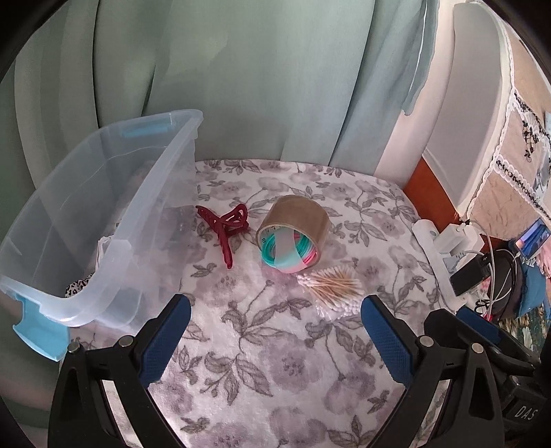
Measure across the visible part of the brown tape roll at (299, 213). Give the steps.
True size ≈ 7.8 cm
Edge pixels: (265, 216), (325, 239)
Size in the image = √((325 - 265)² + (239 - 216)²) = 64 px
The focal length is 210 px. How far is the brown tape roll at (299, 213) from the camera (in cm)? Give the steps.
Distance = focal length × true size / size in the image = 210 × 7.8 / 64 = 25.6 cm
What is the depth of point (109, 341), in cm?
18.3
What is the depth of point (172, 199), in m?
0.213
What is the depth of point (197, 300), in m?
0.244
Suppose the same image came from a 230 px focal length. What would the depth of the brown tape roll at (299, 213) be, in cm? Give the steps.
Distance = focal length × true size / size in the image = 230 × 7.8 / 64 = 28.0 cm
